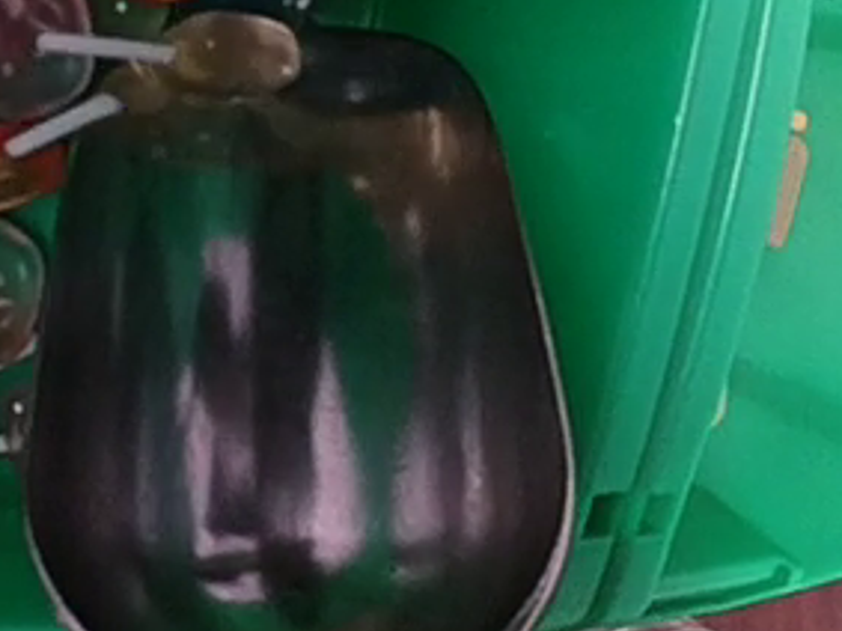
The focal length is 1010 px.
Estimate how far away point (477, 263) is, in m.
0.108
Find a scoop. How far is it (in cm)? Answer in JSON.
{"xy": [301, 483], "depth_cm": 9.6}
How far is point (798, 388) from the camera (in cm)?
22.0
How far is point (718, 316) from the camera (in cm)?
12.2
